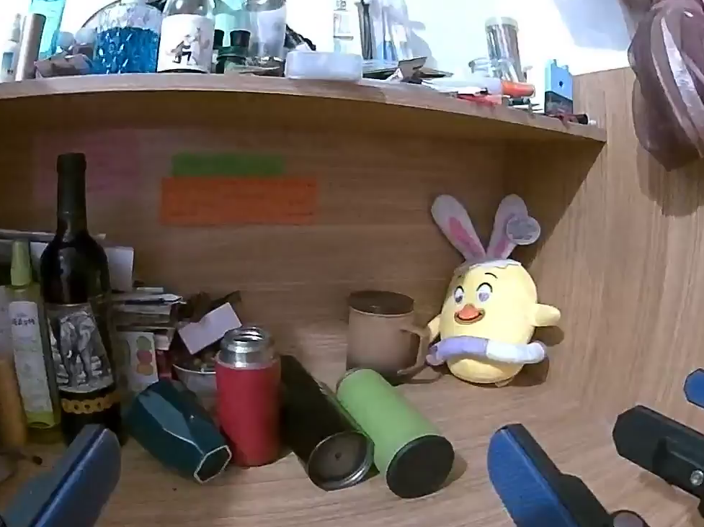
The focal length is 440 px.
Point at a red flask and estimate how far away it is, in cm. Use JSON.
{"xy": [246, 398], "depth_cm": 38.7}
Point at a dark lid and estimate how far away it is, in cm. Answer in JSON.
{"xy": [382, 301], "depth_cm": 59.5}
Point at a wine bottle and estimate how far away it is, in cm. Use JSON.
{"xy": [79, 298], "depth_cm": 36.0}
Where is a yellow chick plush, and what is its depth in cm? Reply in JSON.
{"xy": [491, 335], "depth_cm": 54.3}
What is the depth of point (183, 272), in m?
0.573
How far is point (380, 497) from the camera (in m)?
0.368
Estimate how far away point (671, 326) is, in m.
0.369
